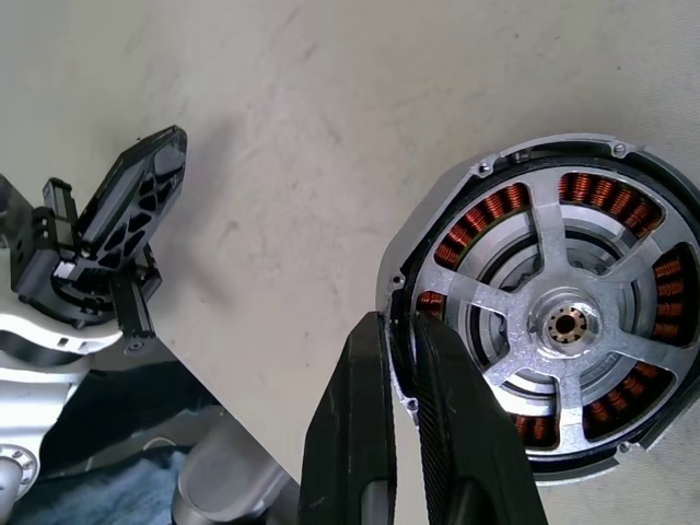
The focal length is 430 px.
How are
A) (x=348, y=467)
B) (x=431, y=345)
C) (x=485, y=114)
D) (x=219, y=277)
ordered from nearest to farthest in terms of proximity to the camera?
(x=348, y=467), (x=431, y=345), (x=485, y=114), (x=219, y=277)

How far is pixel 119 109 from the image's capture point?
258 mm

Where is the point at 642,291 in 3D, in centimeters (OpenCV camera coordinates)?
(6.7, 0.7, 9.7)

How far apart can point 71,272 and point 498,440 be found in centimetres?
18.3

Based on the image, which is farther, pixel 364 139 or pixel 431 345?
pixel 364 139

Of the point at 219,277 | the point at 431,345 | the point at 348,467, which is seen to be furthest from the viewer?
the point at 219,277

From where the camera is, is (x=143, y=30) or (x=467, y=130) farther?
(x=143, y=30)

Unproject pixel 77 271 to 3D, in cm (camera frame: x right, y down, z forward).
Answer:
(-11.4, 0.4, 18.3)

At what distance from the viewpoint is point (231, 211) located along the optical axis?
8.68 inches

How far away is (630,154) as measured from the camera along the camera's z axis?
0.093m

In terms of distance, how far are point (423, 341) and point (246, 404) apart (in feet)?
0.533

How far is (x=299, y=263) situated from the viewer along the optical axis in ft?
0.664

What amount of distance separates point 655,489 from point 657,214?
0.342ft

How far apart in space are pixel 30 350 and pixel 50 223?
0.057m

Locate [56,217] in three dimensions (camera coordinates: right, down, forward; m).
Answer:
(-0.122, -0.019, 0.181)

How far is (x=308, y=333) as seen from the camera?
0.200 meters

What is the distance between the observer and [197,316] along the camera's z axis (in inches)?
9.18

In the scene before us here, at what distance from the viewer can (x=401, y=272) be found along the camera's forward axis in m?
0.099

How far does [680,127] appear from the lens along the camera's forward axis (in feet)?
0.438

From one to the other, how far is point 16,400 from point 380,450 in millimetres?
203

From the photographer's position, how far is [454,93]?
16.6cm

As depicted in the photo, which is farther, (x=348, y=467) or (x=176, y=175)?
(x=176, y=175)

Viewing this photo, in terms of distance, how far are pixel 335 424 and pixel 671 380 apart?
3.12 inches
